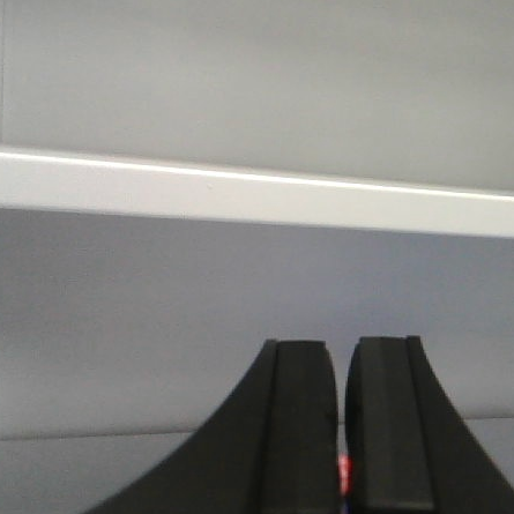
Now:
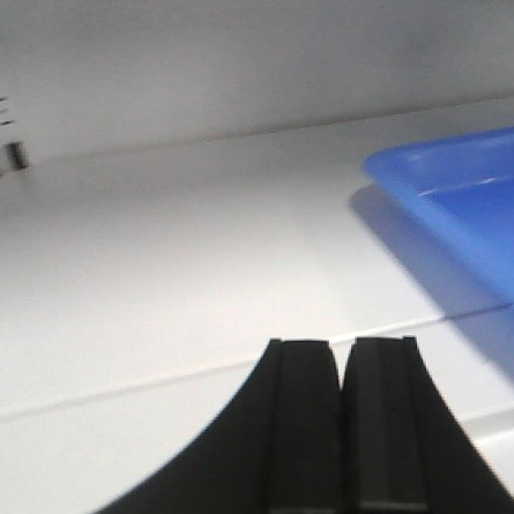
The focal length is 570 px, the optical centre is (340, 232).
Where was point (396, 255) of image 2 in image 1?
out of view
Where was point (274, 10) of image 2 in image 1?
[230, 334]
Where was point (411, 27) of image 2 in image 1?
[347, 358]
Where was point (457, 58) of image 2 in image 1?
hidden
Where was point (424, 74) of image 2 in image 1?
hidden
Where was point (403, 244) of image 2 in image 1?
out of view
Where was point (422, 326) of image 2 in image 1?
out of view
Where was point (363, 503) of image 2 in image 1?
on the gripper
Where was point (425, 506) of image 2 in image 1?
on the gripper
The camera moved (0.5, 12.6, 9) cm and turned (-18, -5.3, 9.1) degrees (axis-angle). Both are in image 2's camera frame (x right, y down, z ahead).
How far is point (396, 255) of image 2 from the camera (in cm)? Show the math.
In image 1: out of view, so can't triangulate
Estimated depth ≈ 28.9 cm
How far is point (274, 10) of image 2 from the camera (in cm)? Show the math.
In image 1: (230, 334)
Lens distortion: small
With the camera's turn undone = (230, 334) rotated by (18, 5.3, -9.1) degrees = (288, 165)
Disparity in y = 165 - 10 = 155 px
Pixels from centre = 165 - 232 = -67 px
Depth = (focal length · move down - pixels from centre · move ahead) / disparity = (570 · 12.6 - (-67) · 9) / 155 = (7182 - (-603)) / 155 = 7785 / 155 = 50.2 cm
